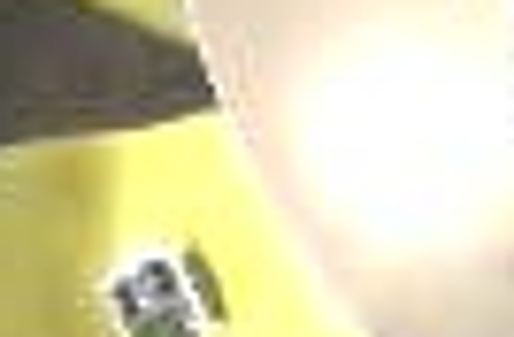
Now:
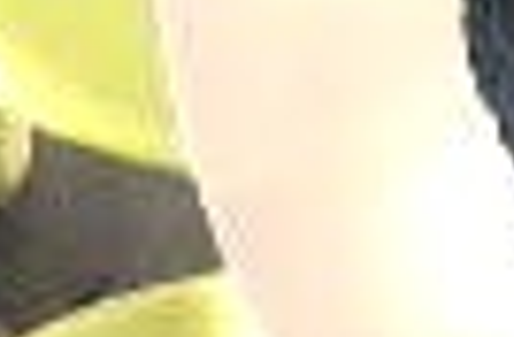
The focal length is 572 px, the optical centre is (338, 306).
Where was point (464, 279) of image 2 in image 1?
[429, 95]
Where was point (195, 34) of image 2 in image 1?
out of view
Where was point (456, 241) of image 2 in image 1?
[427, 67]
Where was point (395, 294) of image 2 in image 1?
[370, 104]
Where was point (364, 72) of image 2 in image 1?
out of view
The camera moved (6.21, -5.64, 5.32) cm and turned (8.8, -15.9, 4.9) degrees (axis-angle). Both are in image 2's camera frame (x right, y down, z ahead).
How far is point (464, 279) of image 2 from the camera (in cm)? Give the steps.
Same point in image 1: (429, 95)
Lens distortion: too large to triangulate
Depth by eye ≈ 19.4 cm
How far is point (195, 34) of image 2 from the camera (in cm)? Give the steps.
Same point in image 1: out of view, so can't triangulate
Depth by eye ≈ 27.6 cm
